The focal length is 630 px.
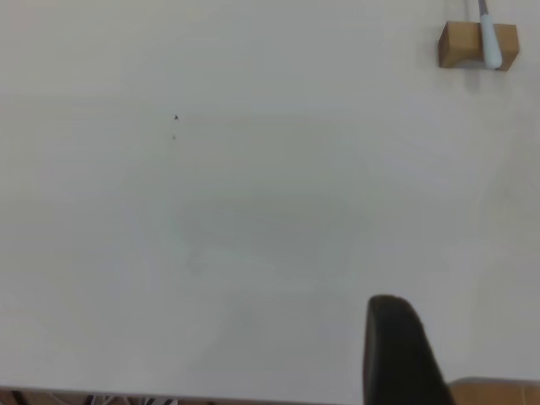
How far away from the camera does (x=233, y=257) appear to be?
1.639 feet

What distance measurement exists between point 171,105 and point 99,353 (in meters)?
0.222

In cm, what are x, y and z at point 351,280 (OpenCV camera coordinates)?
(6.3, 6.1, 49.3)

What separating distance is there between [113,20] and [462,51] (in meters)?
0.322

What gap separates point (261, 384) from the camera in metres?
0.458

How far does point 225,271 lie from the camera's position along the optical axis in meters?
0.495

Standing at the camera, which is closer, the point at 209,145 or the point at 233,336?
the point at 233,336

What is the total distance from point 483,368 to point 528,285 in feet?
0.251

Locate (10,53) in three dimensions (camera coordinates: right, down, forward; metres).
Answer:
(-0.239, -0.138, 0.583)

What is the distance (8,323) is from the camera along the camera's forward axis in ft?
1.555

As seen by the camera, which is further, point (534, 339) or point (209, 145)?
point (209, 145)

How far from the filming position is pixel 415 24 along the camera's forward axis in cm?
60.6

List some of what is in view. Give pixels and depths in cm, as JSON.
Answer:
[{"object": "spoon", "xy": [485, 33], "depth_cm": 54.8}]

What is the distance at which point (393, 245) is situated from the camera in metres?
0.507

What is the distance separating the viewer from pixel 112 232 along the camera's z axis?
507mm

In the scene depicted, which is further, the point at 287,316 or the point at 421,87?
the point at 421,87

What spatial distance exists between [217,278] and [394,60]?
0.866 ft

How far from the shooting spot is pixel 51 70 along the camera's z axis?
0.575 m
